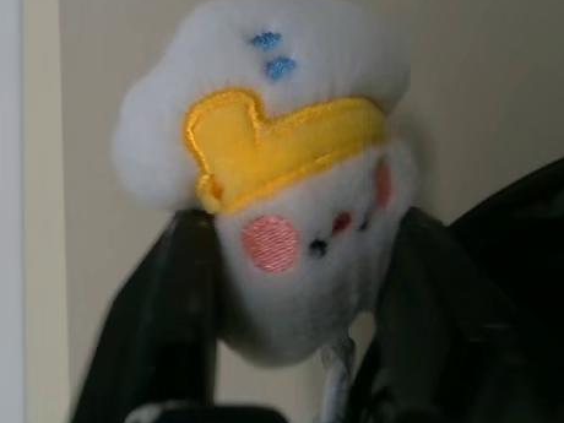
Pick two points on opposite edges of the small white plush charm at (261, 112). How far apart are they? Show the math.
Actual span ≈ 5.9 cm
Edge pixels: (195, 11), (377, 290)
Span in the image = sqrt((377 - 195)^2 + (290 - 11)^2) = 333 px
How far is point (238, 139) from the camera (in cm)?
7.6
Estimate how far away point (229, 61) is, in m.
0.080
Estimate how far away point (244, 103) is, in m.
0.077
